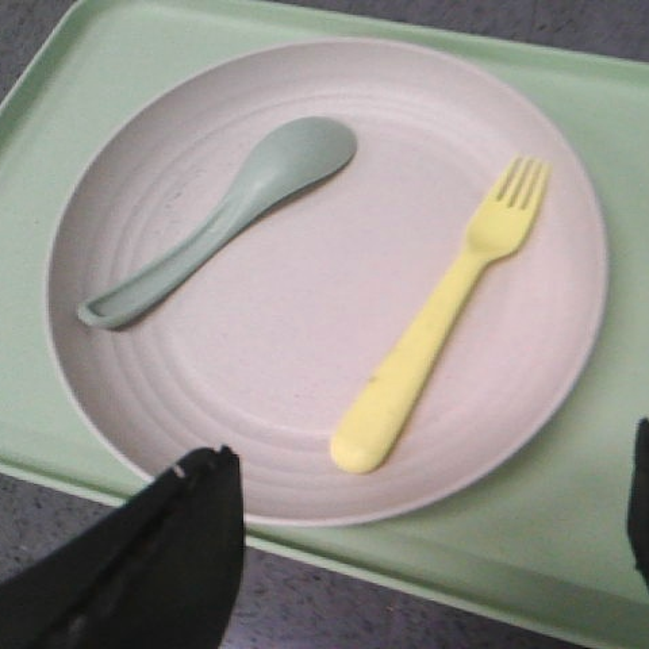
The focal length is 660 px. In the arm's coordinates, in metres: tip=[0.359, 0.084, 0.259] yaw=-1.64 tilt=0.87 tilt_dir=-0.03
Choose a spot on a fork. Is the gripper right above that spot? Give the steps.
Fork: at (373, 422)
Spot straight below the gripper: (454, 590)
Offset right in the picture ≈ -0.028 m
Offset up in the picture ≈ 0.058 m
Picture right, in the arm's axes = (cos(yaw), sin(yaw)) = (cos(-1.64), sin(-1.64)) = (-0.069, -0.998)
Picture up, in the arm's axes = (-sin(yaw), cos(yaw)) = (0.998, -0.069)
Move = offset right * picture right + offset up * picture up = -0.028 * (-0.069, -0.998) + 0.058 * (0.998, -0.069) = (0.060, 0.024) m
Goal = tip + move = (0.359, 0.084) + (0.060, 0.024) = (0.419, 0.108) m
Distance to move = sqrt(0.060^2 + 0.024^2) = 0.065 m
Lined up (within 0.02 m)? 0.065 >= 0.02, so no
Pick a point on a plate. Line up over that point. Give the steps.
Plate: at (253, 358)
Spot straight below the gripper: (454, 590)
Offset right in the picture ≈ -0.080 m
Offset up in the picture ≈ 0.091 m
Picture right, in the arm's axes = (cos(yaw), sin(yaw)) = (cos(-1.64), sin(-1.64)) = (-0.069, -0.998)
Picture up, in the arm's axes = (-sin(yaw), cos(yaw)) = (0.998, -0.069)
Move = offset right * picture right + offset up * picture up = -0.080 * (-0.069, -0.998) + 0.091 * (0.998, -0.069) = (0.096, 0.074) m
Goal = tip + move = (0.359, 0.084) + (0.096, 0.074) = (0.455, 0.158) m
Distance to move = sqrt(0.096^2 + 0.074^2) = 0.121 m
Already lined up (within 0.02 m)? 0.121 >= 0.02, so no
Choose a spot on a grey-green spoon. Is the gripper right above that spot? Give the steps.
Grey-green spoon: at (307, 149)
Spot straight below the gripper: (454, 590)
Offset right in the picture ≈ -0.060 m
Offset up in the picture ≈ 0.187 m
Picture right, in the arm's axes = (cos(yaw), sin(yaw)) = (cos(-1.64), sin(-1.64)) = (-0.069, -0.998)
Picture up, in the arm's axes = (-sin(yaw), cos(yaw)) = (0.998, -0.069)
Move = offset right * picture right + offset up * picture up = -0.060 * (-0.069, -0.998) + 0.187 * (0.998, -0.069) = (0.191, 0.047) m
Goal = tip + move = (0.359, 0.084) + (0.191, 0.047) = (0.550, 0.131) m
Distance to move = sqrt(0.191^2 + 0.047^2) = 0.197 m
Lined up (within 0.02 m)? 0.197 >= 0.02, so no
